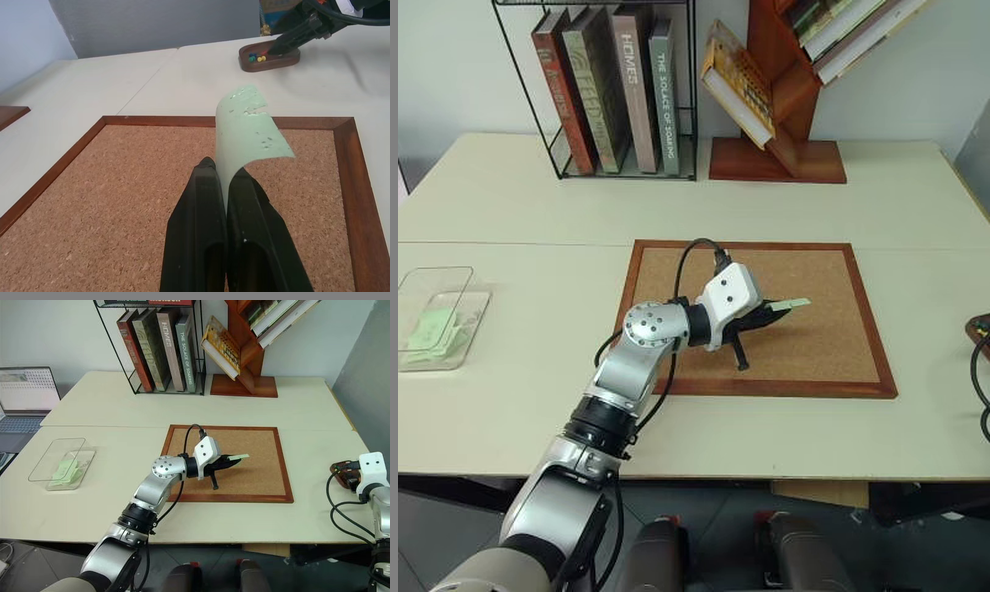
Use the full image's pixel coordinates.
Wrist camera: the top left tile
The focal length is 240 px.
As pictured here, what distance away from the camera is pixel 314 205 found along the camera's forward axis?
16.2 cm

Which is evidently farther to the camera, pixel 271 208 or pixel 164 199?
pixel 164 199

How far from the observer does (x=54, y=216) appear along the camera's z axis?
20.5 centimetres

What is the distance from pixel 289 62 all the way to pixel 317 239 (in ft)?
0.912

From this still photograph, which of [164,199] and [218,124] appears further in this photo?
[164,199]

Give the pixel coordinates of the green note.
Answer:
[249,130]

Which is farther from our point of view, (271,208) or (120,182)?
(120,182)

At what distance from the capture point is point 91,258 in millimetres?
167

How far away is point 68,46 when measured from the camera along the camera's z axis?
73.2 cm

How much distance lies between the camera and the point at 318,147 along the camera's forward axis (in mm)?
202

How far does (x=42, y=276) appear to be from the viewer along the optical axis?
0.164 m

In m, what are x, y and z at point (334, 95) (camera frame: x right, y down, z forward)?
(0.156, -0.059, 0.268)

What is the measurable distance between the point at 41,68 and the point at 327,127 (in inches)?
29.09

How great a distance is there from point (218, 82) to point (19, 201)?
28.7cm

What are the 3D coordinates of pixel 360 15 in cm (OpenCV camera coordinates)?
(16.9, -13.7, 24.4)

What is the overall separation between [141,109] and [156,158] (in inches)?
5.42

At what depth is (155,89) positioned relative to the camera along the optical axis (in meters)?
0.392

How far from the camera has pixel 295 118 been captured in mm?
234
